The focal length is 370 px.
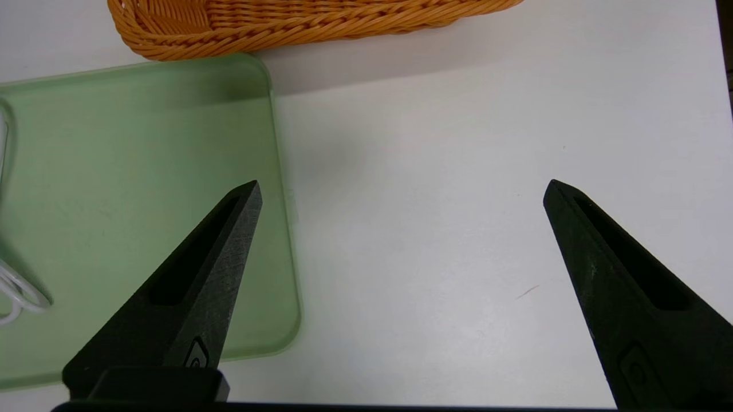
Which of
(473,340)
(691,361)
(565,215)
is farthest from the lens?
(473,340)

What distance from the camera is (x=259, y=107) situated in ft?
1.100

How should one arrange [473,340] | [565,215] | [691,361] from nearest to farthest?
[691,361]
[565,215]
[473,340]

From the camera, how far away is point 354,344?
330 millimetres

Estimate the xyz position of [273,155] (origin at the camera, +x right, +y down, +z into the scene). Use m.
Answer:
(-0.086, -0.048, 0.334)

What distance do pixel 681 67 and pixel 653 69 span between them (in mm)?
25

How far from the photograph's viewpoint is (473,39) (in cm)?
33.6

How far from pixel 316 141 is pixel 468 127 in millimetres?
137

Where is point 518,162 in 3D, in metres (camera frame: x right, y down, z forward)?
(0.134, -0.041, 0.332)

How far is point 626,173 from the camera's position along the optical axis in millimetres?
331

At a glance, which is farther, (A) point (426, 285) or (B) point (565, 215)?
(A) point (426, 285)

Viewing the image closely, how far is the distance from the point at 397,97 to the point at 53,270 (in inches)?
13.70

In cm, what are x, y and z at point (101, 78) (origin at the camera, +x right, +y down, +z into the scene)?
(-24.5, -11.9, 33.6)

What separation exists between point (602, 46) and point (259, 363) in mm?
422

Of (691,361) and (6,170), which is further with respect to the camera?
(6,170)

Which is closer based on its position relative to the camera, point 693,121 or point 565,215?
point 565,215

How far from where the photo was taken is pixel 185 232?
0.333 metres

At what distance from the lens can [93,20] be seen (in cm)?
34.1

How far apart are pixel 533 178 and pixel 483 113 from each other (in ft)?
0.243

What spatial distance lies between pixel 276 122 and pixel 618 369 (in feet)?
1.020

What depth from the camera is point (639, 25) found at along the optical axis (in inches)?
13.19

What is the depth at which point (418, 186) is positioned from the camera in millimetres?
333

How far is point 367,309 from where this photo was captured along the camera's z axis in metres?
0.330
